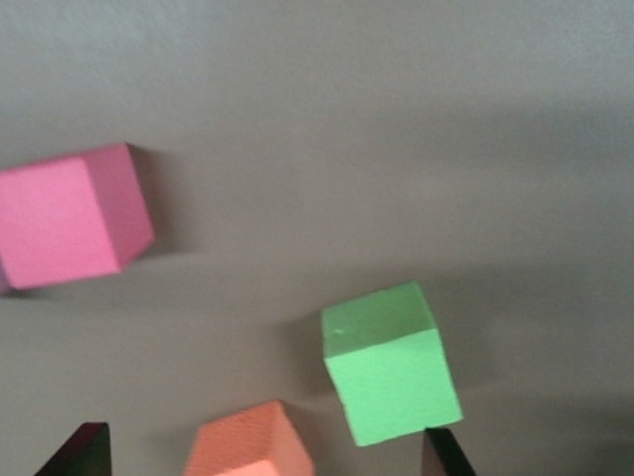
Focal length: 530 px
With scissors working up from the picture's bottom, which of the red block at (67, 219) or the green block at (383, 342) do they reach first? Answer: the green block
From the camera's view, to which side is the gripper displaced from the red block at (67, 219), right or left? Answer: right
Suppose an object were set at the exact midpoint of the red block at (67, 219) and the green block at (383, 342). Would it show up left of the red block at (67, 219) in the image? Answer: no
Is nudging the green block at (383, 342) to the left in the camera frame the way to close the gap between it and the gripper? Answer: yes
